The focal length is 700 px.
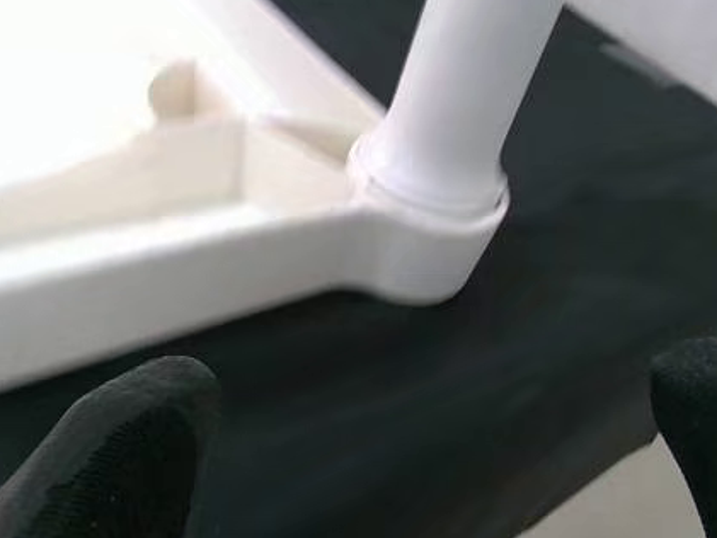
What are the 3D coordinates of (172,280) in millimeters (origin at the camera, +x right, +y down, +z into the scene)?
(-53, 3, 201)

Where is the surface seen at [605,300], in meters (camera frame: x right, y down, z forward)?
(0.103, 0.013, 0.284)

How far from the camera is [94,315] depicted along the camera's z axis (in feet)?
0.631

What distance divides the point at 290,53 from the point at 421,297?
12.9cm

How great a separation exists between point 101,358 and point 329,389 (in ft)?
0.218

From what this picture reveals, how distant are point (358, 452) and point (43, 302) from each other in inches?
3.72

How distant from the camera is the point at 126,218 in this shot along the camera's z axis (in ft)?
0.764

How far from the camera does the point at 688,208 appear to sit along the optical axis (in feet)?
1.207

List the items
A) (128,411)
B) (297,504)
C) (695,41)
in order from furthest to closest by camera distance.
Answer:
(695,41), (297,504), (128,411)

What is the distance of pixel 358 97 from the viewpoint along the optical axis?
0.267 m

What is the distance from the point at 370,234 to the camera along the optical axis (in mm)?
227

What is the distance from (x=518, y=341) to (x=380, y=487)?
3.23 inches

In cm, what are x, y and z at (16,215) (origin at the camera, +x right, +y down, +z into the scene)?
(-10.2, -1.6, 21.2)

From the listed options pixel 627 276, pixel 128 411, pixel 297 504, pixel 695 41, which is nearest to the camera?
pixel 128 411

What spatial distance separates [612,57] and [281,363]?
41.1 cm

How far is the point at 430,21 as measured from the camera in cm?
20.5

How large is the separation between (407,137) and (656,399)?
0.139 metres

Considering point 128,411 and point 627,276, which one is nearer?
point 128,411

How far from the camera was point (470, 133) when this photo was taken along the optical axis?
0.708 feet

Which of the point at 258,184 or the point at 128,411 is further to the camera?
the point at 258,184

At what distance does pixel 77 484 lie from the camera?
68 mm

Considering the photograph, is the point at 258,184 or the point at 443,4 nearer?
the point at 443,4

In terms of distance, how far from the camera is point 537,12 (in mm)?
195
